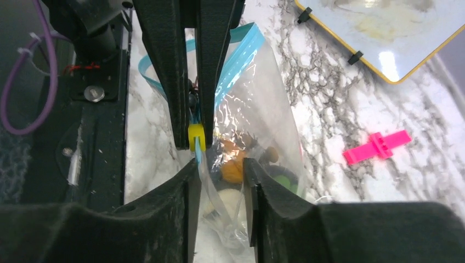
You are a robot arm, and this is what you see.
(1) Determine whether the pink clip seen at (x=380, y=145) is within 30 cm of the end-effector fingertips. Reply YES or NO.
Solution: NO
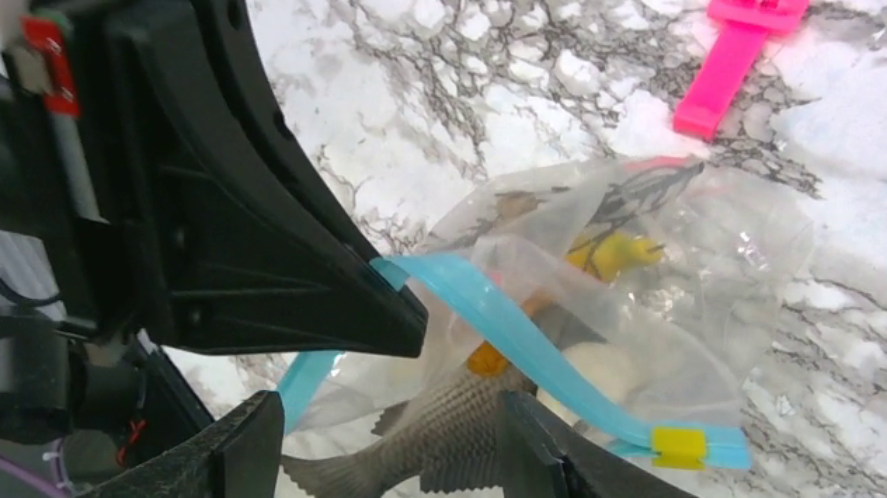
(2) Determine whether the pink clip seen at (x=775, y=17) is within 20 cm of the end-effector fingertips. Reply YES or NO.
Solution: NO
